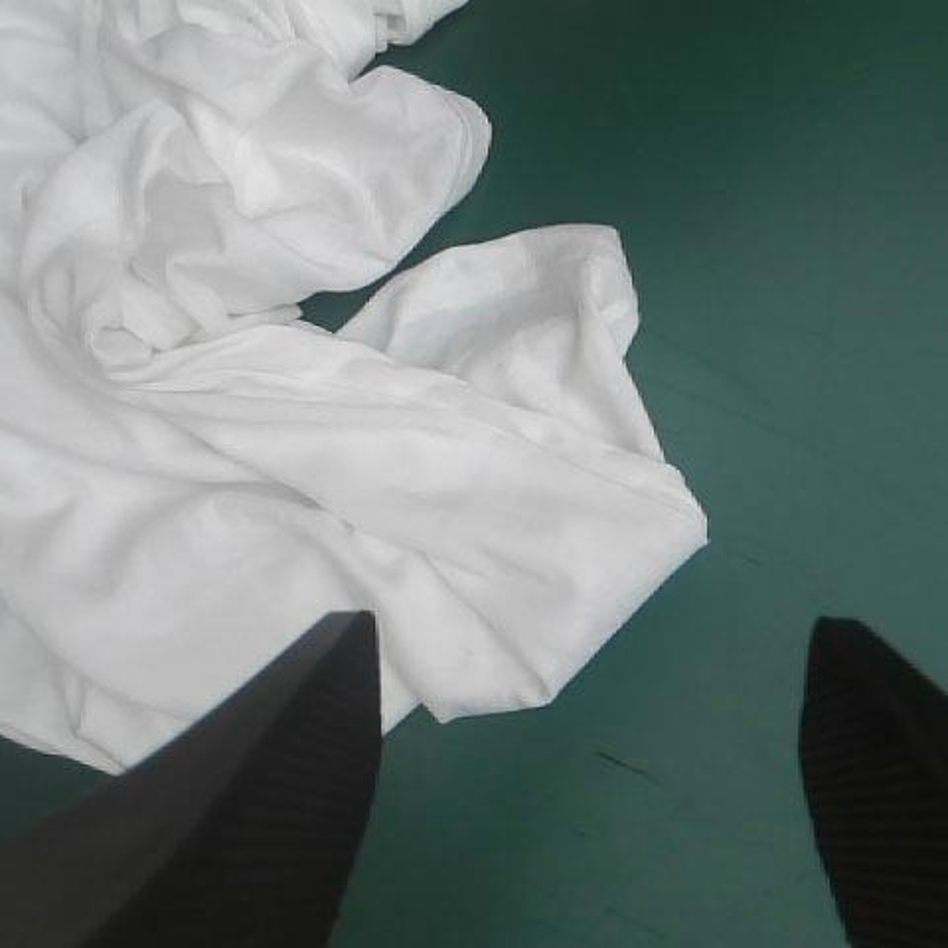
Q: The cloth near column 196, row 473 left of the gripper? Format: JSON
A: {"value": true}
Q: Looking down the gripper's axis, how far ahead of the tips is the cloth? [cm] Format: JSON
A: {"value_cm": 17.4}
